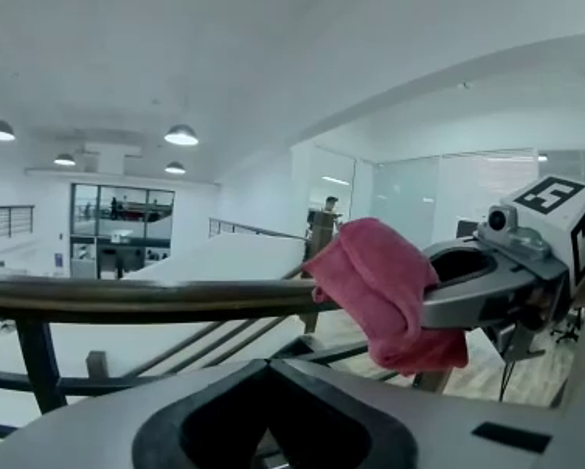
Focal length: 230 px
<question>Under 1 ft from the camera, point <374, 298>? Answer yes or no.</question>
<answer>Yes.</answer>
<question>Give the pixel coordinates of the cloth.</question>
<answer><380, 291></answer>
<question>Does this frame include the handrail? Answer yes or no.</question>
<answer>Yes.</answer>
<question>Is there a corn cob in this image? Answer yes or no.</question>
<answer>No.</answer>
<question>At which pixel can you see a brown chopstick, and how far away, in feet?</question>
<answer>This image doesn't seem to have a brown chopstick in it.</answer>
